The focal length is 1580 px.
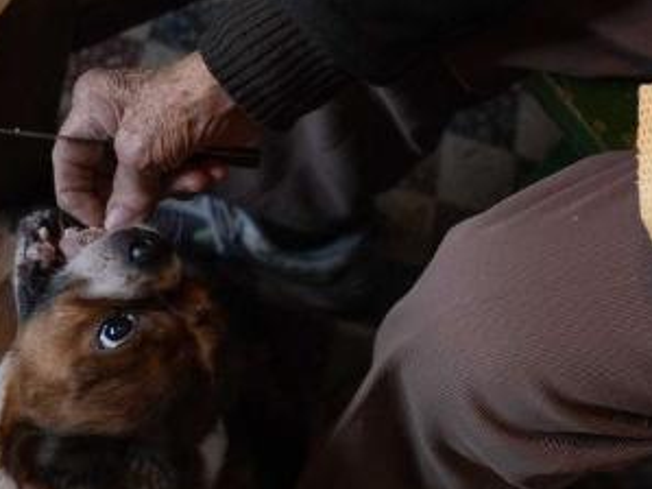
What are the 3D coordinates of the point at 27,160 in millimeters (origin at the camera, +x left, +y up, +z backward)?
(310, 88, -1697)

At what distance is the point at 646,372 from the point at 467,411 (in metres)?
0.15

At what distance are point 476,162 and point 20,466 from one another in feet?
2.53

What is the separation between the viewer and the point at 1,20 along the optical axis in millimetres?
1400

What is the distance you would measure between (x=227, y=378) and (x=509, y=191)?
543mm

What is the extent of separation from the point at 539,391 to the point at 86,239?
16.3 inches

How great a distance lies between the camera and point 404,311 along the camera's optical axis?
126 centimetres

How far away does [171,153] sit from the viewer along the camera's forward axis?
1261mm

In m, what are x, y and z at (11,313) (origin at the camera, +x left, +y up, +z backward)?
(0.28, -0.06, -1.44)

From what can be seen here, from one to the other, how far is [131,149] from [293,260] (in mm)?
420

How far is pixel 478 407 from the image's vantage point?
1198 mm

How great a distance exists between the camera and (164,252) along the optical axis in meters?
1.35

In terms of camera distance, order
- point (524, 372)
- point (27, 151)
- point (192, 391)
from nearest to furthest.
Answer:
1. point (524, 372)
2. point (192, 391)
3. point (27, 151)

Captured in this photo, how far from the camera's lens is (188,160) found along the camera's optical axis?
129 centimetres

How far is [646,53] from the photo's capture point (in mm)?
1205

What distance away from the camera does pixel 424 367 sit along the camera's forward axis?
123 centimetres

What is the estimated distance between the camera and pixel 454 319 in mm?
1188

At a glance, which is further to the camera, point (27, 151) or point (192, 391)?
point (27, 151)

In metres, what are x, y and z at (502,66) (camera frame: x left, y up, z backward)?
(-0.14, 0.14, -1.27)

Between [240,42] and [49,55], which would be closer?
[240,42]

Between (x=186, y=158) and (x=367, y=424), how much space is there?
27cm

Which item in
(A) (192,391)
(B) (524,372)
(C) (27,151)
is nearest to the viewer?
(B) (524,372)
